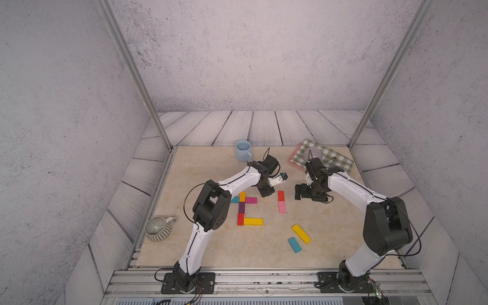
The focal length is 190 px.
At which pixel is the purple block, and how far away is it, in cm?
(241, 204), 96.2 cm
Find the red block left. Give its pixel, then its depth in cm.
(240, 216), 93.7 cm
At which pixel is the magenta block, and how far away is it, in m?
(249, 200), 0.984 m
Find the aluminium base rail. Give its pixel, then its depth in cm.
(228, 282), 75.9 cm
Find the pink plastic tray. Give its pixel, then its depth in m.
(297, 150), 1.207 m
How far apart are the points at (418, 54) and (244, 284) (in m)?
1.14
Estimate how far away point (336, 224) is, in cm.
90.3
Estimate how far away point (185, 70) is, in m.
0.91
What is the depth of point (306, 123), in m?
1.16
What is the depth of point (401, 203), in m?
0.48
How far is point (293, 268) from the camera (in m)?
0.79
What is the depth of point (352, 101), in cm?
103.5
